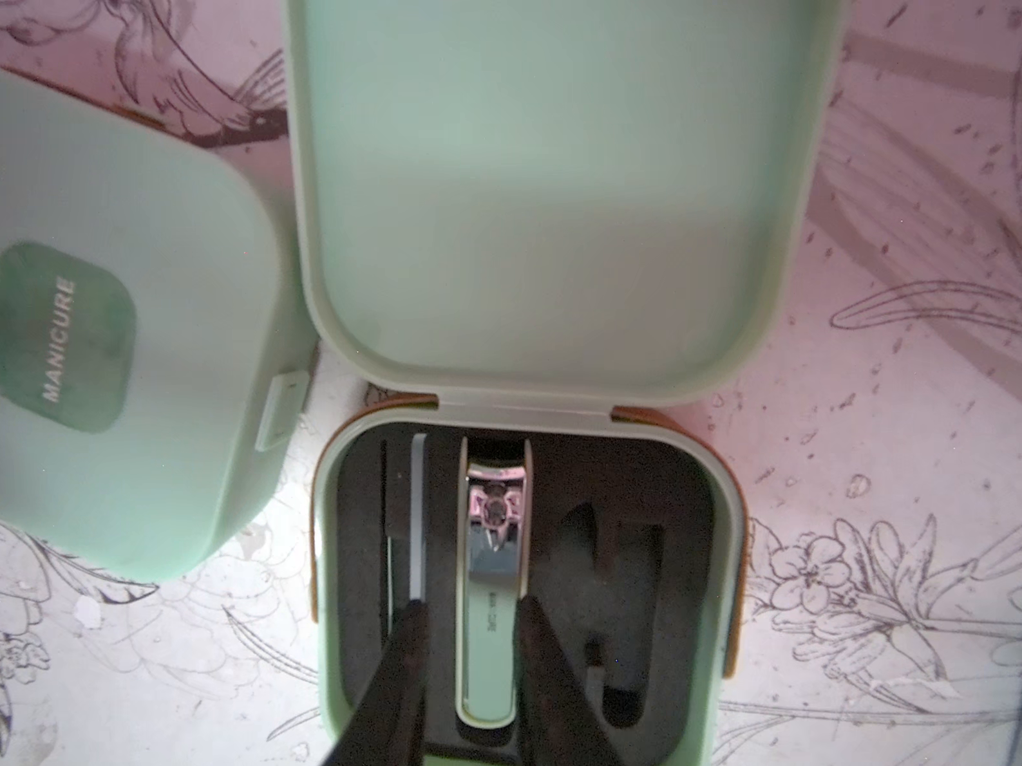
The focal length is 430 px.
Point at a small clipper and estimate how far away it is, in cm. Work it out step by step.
Pixel: (495, 478)
Endpoints: (486, 729), (496, 452)
Size in the image = √((496 − 486)² + (729 − 452)²) = 277 px
Actual size ≈ 6.5 cm
Depth = focal length × actual size / size in the image = 430 × 6.5 / 277 = 10.1 cm
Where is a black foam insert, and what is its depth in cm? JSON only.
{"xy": [624, 513], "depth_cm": 10.8}
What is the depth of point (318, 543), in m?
0.110
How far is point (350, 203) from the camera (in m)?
0.103
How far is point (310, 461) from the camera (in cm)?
13.5
